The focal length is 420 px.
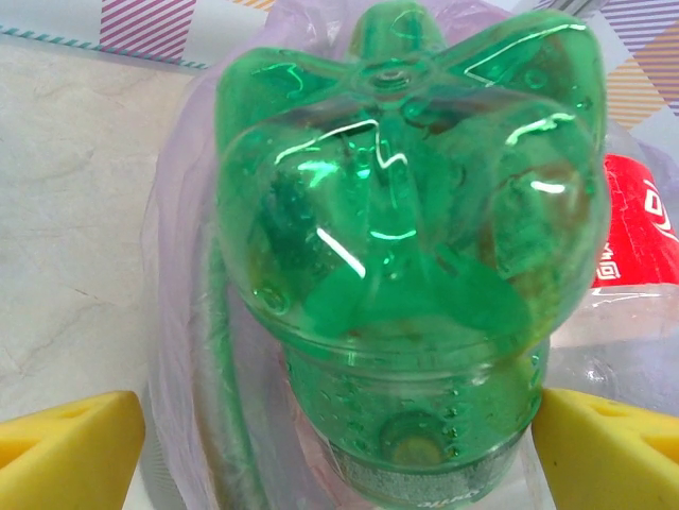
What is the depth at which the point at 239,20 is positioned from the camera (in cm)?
48.0

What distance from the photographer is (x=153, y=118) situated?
43.2cm

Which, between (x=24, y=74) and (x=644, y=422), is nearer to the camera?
(x=644, y=422)

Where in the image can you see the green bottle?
(408,244)

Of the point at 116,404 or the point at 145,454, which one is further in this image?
the point at 145,454

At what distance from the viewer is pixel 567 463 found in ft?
0.27

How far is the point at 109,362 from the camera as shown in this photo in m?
0.31

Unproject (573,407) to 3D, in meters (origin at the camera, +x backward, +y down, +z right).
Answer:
(-0.080, 0.029, 0.046)

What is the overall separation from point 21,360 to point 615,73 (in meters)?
0.77

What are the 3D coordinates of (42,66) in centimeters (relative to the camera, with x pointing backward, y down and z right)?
(-39.4, -18.2, -27.8)

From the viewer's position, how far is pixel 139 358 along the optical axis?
1.067 feet

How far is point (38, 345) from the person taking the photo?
0.971 ft

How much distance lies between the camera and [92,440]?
7.5 cm

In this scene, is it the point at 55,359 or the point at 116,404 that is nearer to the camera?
the point at 116,404

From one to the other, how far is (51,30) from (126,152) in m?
0.16

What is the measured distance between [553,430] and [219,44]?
0.54 meters

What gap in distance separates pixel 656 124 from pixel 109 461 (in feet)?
2.36

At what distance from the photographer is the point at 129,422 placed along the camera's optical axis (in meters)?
0.09
